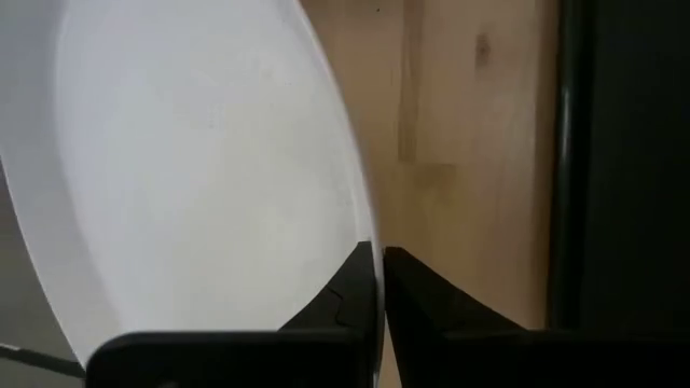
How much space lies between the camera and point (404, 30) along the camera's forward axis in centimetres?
25.8

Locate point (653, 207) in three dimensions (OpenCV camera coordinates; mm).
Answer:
(186, 6, 210)

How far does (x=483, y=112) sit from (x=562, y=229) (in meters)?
0.092

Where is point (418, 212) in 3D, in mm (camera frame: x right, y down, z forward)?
(52, 11, 258)

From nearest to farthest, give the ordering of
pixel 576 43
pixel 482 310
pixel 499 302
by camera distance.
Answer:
1. pixel 482 310
2. pixel 576 43
3. pixel 499 302

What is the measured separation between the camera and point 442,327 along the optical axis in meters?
0.059

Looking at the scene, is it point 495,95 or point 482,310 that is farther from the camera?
point 495,95

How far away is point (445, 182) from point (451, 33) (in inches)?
4.19

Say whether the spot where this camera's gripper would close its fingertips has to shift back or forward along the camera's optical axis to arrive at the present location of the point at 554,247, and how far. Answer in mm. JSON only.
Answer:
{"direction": "forward", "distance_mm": 109}

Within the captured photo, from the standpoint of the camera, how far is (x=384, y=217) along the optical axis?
0.875 feet

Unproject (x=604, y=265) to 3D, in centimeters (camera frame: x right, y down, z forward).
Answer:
(16.3, 4.4, 22.0)

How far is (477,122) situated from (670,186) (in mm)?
119

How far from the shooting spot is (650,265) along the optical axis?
21.2 cm

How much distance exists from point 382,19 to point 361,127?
0.082 metres

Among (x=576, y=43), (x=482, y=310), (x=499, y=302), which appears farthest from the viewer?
(x=499, y=302)

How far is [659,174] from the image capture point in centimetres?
20.9

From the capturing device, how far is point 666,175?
0.207 meters

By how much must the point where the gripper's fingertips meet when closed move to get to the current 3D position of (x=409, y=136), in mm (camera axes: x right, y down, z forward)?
(35, -64, 149)

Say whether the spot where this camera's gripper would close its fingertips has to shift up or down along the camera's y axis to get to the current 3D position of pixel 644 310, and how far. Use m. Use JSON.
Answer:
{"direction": "down", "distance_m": 0.051}

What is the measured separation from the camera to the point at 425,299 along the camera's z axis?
70mm

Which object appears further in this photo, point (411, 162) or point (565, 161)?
point (411, 162)

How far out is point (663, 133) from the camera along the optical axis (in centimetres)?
20.7

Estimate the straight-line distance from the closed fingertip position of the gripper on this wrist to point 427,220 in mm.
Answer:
155

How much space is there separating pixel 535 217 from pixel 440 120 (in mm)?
93

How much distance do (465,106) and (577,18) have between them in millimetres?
80

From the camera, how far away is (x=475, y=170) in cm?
24.6

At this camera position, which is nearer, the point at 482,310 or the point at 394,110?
the point at 482,310
